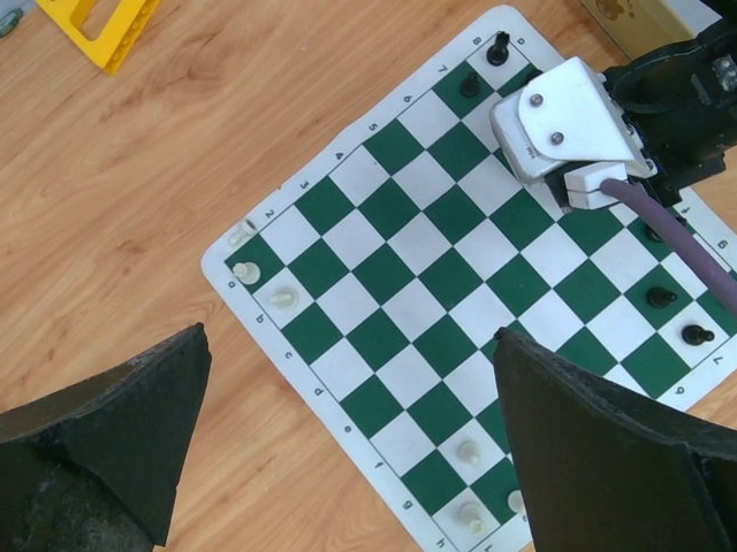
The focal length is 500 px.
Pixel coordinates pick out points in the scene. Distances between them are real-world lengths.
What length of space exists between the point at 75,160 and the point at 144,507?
416 mm

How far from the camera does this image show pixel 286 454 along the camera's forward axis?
0.39 meters

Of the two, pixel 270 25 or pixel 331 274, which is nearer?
pixel 331 274

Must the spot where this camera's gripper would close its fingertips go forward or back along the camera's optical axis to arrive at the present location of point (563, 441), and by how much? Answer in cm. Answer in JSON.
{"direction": "back", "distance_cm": 4.7}

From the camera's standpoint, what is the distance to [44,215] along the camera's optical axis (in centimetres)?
42.5

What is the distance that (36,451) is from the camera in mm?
67

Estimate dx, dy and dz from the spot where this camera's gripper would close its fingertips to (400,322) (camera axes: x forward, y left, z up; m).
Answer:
(0.244, -0.030, -0.018)

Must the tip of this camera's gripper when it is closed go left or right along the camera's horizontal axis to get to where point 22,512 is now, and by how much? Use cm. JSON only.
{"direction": "left", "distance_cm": 4.1}

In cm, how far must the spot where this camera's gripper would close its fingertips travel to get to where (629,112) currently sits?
20.6

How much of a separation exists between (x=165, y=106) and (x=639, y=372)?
1.450ft

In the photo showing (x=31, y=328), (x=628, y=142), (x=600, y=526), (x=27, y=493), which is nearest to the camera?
(x=27, y=493)

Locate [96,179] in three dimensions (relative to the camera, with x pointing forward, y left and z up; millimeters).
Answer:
(425, 237, 84)

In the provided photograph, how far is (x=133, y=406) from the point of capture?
96mm

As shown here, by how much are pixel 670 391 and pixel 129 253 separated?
443mm

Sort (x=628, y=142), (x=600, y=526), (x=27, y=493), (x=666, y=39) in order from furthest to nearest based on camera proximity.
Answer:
(x=666, y=39), (x=628, y=142), (x=600, y=526), (x=27, y=493)

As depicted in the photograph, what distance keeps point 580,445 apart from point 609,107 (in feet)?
0.60

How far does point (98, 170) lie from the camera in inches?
16.78

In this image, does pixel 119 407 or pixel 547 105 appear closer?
pixel 119 407

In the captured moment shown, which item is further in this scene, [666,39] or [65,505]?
[666,39]

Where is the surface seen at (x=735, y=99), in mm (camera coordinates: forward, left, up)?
(232, -168, 81)

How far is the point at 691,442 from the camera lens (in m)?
0.07

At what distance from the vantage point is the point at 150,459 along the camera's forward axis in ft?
0.35

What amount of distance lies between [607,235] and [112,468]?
385mm

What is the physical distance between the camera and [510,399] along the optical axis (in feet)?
0.44

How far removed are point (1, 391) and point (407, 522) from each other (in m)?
0.36

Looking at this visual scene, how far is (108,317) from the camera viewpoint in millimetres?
412

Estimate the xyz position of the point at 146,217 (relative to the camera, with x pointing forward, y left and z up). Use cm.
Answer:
(41.9, 18.9, 4.9)
